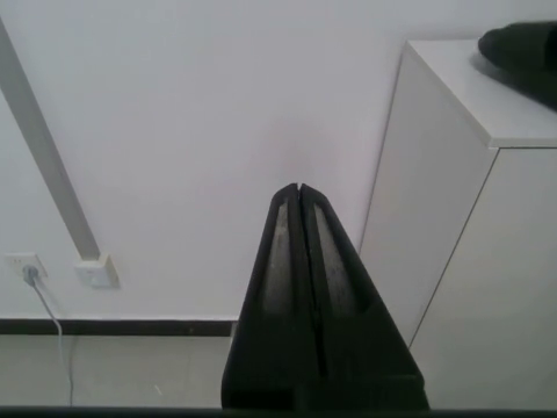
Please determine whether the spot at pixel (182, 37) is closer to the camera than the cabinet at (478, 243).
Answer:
nope
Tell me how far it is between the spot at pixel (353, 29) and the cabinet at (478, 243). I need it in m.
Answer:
0.338 m
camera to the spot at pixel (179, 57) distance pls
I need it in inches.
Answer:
21.7 in
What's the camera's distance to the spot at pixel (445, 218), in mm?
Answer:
425 mm
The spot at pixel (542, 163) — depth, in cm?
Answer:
34.3 cm
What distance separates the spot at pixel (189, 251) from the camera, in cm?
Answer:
79.2 cm
